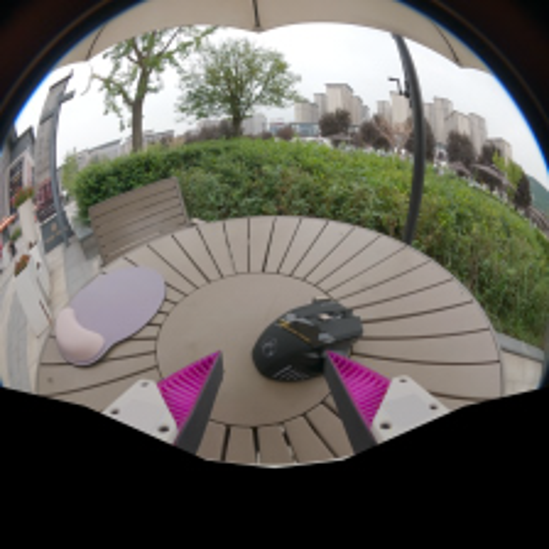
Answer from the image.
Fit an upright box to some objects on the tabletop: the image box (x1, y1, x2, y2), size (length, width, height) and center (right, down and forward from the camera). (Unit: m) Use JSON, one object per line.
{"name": "black computer mouse", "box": [252, 299, 363, 382], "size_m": [0.119, 0.065, 0.043], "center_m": [0.038, 0.071, 0.216]}

